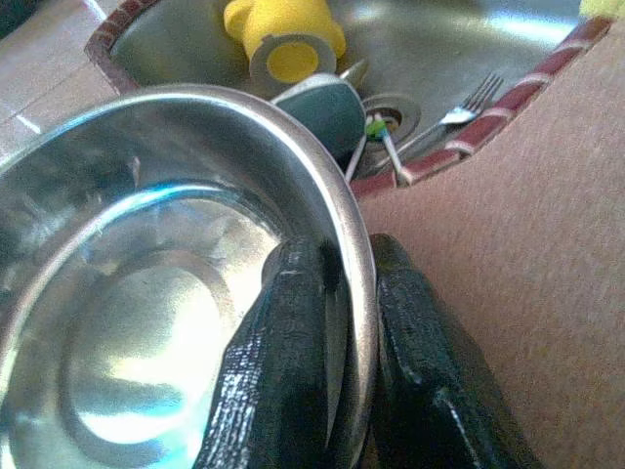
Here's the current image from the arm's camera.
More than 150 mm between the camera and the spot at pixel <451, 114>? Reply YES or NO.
YES.

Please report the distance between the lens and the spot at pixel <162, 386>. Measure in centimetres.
Approx. 12.1 cm.

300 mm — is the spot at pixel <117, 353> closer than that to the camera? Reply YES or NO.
YES.

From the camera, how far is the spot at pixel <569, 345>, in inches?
Approx. 3.4 in.

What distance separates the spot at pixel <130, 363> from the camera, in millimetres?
Approx. 130 mm.

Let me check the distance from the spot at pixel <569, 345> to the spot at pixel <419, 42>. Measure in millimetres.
Approx. 402 mm.

